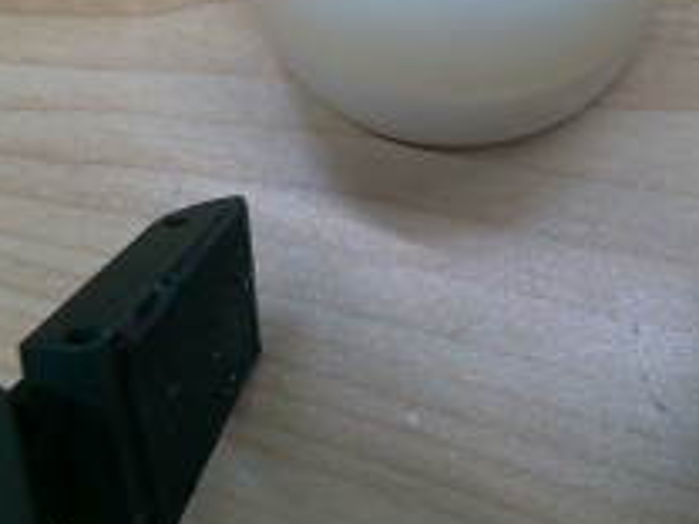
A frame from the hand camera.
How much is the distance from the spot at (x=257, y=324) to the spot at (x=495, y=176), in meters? 0.04
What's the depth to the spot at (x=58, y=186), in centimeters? 12
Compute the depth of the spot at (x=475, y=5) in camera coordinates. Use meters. 0.09
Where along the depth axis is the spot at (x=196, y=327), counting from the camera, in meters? 0.08
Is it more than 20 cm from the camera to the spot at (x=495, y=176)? No.
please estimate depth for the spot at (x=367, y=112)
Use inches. 4
